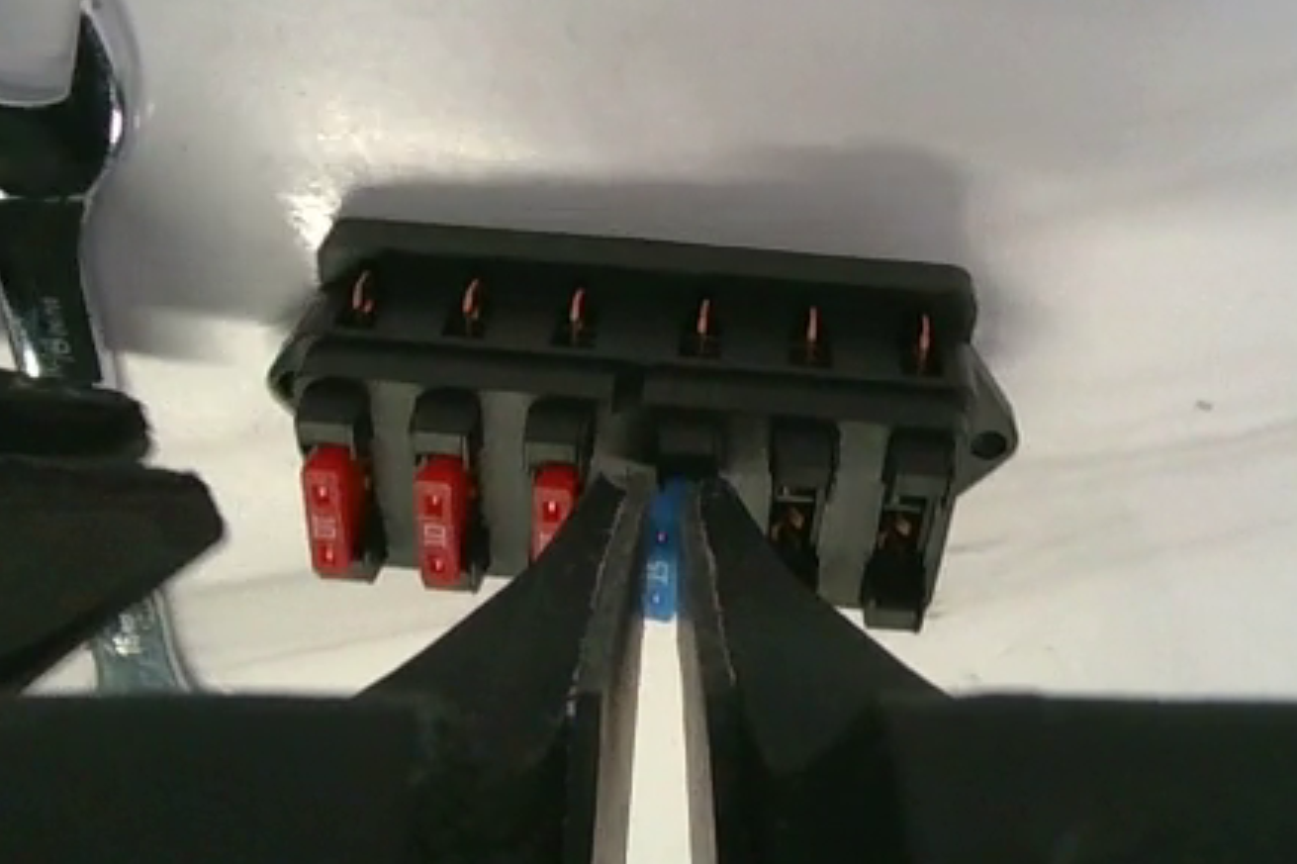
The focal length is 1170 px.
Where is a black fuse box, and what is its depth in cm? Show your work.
Location: (506, 366)
Opposite edges: (272, 386), (1011, 455)
Size in the image = √((1011 - 272)² + (455 - 386)²) = 742 px
True size ≈ 10.5 cm
Depth = focal length × true size / size in the image = 1170 × 10.5 / 742 = 16.6 cm
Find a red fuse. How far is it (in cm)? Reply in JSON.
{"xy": [446, 488], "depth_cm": 15.5}
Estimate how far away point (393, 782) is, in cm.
3.6
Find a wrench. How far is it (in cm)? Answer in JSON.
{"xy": [16, 167], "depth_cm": 16.0}
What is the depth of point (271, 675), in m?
0.227
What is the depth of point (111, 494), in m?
0.145
